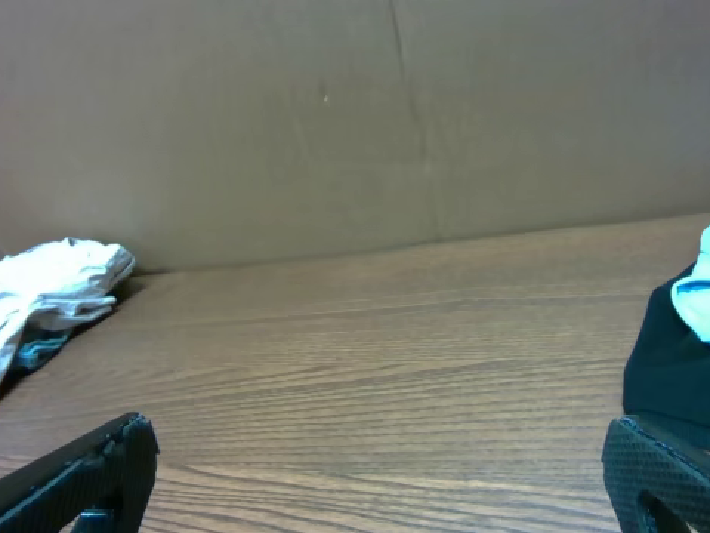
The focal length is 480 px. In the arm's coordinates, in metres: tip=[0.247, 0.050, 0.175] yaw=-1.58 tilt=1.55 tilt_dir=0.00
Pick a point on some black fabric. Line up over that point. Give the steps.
Black fabric: at (681, 370)
Spot straight below the gripper: below the picture
Error right in the picture ≈ 0.169 m
Error up in the picture ≈ 0.194 m
Picture right, in the arm's axes = (cos(yaw), sin(yaw)) = (cos(-1.58), sin(-1.58)) = (-0.009, -1.000)
Picture up, in the arm's axes = (-sin(yaw), cos(yaw)) = (1.000, -0.009)
Move = error right × picture right + error up × picture up = 0.169 × (-0.009, -1.000) + 0.194 × (1.000, -0.009) = (0.192, -0.171) m
Target = tip + move = (0.247, 0.050) + (0.192, -0.171) = (0.439, -0.121) m
Distance to move = √(0.192² + (-0.171)²) = 0.257 m
Already lined up (within 0.02 m)? 0.257 ≥ 0.02, so no
